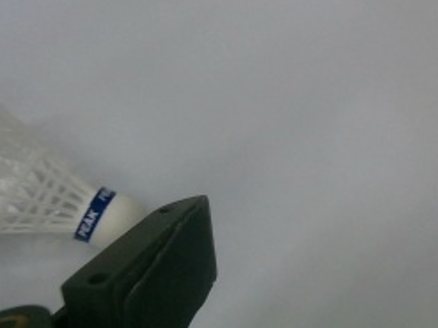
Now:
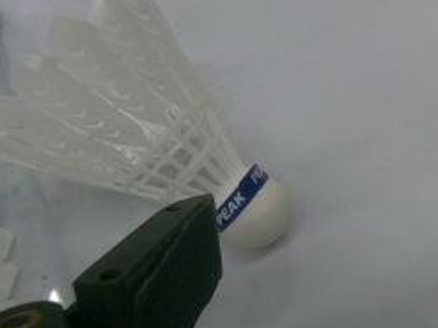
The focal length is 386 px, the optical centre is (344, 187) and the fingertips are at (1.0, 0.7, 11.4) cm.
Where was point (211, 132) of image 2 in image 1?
[58, 173]
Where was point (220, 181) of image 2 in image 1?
[75, 205]
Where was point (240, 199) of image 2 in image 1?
[94, 214]
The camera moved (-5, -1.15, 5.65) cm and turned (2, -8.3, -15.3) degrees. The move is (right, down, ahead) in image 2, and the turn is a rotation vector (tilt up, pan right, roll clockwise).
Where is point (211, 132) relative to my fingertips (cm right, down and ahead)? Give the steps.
Same point in image 1: (58, 173)
Lens distortion: small
With the camera's turn undone = (58, 173) rotated by (-2, 8.3, 15.3) degrees = (147, 126)
Disparity in x = 147 - 211 = -64 px
Pixels from centre = 147 - 344 = -197 px
Depth = (focal length * move right - pixels from centre * move ahead) / disparity = (386 * (-5) - (-197) * 5.65) / (-64) = (-1930 - (-1113.05)) / (-64) = -816.95 / (-64) = 12.8 cm
Right of the camera = (x - centre x) * depth / focal length = (211 - 344) * 12.8 / 386 = -4.4 cm
Down from the camera = (y - centre y) * depth / focal length = (132 - 187) * 12.8 / 386 = -1.8 cm
Offset = (right, down, depth) - fingertips = (-4.4, -1.8, 12.8) - (1.0, 0.7, 11.4) = (-5.4, -2.5, 1.4) cm
Between the fingers? no
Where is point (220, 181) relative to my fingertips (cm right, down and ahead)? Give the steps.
Same point in image 1: (75, 205)
Lens distortion: small
With the camera's turn undone = (75, 205) rotated by (-2, 8.3, 15.3) degrees = (153, 158)
Disparity in x = 153 - 220 = -67 px
Pixels from centre = 153 - 344 = -191 px
Depth = (focal length * move right - pixels from centre * move ahead) / disparity = (386 * (-5) - (-191) * 5.65) / (-67) = (-1930 - (-1079.15)) / (-67) = -850.85 / (-67) = 12.7 cm
Right of the camera = (x - centre x) * depth / focal length = (220 - 344) * 12.7 / 386 = -4.1 cm
Down from the camera = (y - centre y) * depth / focal length = (181 - 187) * 12.7 / 386 = -0.2 cm
Offset = (right, down, depth) - fingertips = (-4.1, -0.2, 12.7) - (1.0, 0.7, 11.4) = (-5.1, -0.9, 1.3) cm
Between the fingers? no
